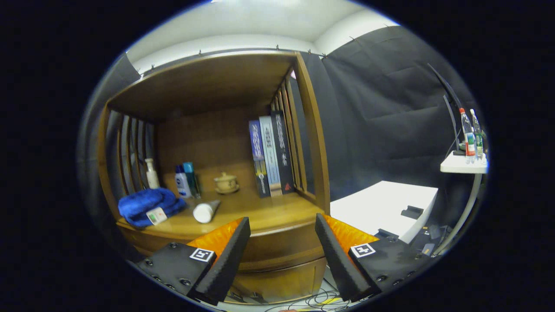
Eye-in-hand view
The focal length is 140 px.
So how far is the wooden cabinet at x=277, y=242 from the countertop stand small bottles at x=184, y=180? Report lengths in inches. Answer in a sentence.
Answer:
The distance from the wooden cabinet at x=277, y=242 to the countertop stand small bottles at x=184, y=180 is 16.7 inches.
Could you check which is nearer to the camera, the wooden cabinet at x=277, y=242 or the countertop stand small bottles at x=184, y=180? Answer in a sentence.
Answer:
Between the wooden cabinet at x=277, y=242 and the countertop stand small bottles at x=184, y=180, the one more in the foreground is the wooden cabinet.
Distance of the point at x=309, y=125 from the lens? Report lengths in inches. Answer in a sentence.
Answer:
Measured from the camera, the point at x=309, y=125 is 9.8 inches away.
